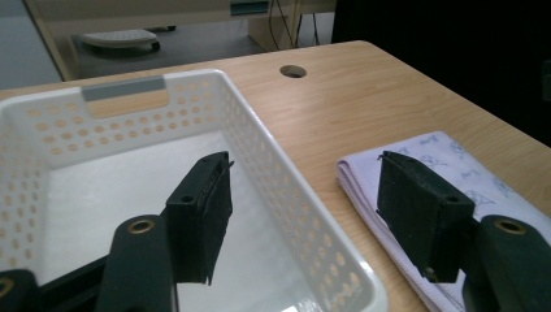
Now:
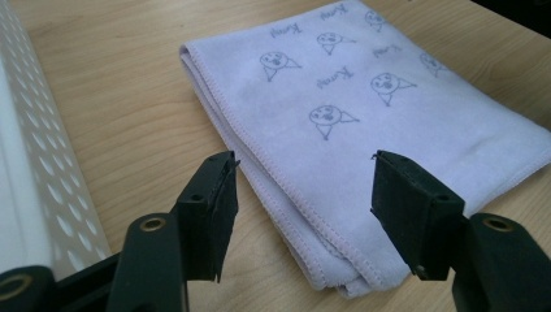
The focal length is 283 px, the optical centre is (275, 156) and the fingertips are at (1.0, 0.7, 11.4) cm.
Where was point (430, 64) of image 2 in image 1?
[501, 186]
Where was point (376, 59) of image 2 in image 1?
[463, 180]
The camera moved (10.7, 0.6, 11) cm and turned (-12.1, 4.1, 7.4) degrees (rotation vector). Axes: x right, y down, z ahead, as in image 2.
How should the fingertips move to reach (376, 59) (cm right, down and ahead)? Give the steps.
In image 1: (463, 180)
Lens distortion: small
Corrected for the turn = (463, 180) rotated by (12.1, -4.1, -7.4) degrees = (435, 98)
Disparity in x = 435 - 376 = 59 px
Pixels from centre = 435 - 275 = 160 px
Depth = (focal length * move right - pixels from centre * move ahead) / disparity = (283 * 10.7 - 160 * 11) / 59 = (3028.1 - 1760) / 59 = 1268.1 / 59 = 21.5 cm
Right of the camera = (x - centre x) * depth / focal length = (376 - 275) * 21.5 / 283 = 7.7 cm
Down from the camera = (y - centre y) * depth / focal length = (59 - 156) * 21.5 / 283 = -7.4 cm
From the fingertips = (right, down, depth) - fingertips = (7.7, -7.4, 21.5) - (1.0, 0.7, 11.4) = (6.7, -8.1, 10.1) cm
Would closing now pinch that exact spot? no
